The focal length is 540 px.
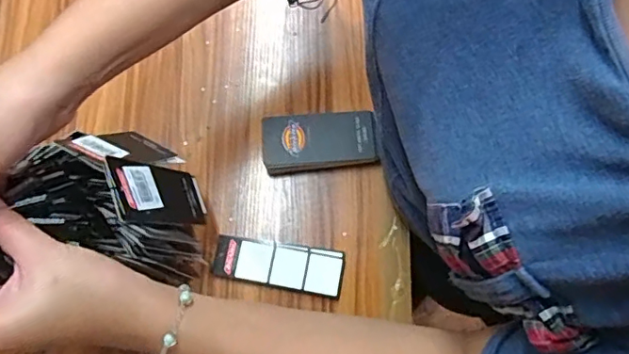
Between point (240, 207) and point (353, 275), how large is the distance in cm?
12.8

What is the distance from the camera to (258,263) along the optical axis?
512 mm

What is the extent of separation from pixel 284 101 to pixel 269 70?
1.46 inches

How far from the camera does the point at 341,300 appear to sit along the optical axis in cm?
51.0

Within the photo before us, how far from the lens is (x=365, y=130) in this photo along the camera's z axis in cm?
52.6

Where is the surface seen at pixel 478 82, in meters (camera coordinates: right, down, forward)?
(0.078, -0.045, 0.252)

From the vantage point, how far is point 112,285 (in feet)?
1.006

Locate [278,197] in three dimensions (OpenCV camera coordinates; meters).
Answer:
(-0.036, 0.020, 0.537)

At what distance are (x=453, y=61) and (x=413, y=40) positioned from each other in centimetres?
2.7

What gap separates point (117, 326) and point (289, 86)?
0.326 metres

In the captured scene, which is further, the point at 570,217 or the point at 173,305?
the point at 173,305

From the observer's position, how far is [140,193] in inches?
15.51

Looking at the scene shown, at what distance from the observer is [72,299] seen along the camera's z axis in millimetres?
297

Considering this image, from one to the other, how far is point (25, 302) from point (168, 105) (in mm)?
301

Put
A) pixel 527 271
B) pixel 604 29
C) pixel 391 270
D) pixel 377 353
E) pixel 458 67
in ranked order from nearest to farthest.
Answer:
pixel 604 29 → pixel 527 271 → pixel 458 67 → pixel 377 353 → pixel 391 270

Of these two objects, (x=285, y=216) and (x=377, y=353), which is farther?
(x=285, y=216)

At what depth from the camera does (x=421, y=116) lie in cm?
29.1

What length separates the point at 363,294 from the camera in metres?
0.516

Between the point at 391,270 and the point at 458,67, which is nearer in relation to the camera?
the point at 458,67

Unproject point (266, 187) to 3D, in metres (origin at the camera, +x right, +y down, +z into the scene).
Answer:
(-0.048, 0.010, 0.541)

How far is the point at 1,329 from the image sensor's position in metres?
0.282

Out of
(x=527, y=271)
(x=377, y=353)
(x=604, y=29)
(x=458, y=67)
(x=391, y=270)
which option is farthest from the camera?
(x=391, y=270)

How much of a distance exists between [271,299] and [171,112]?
21.6 centimetres
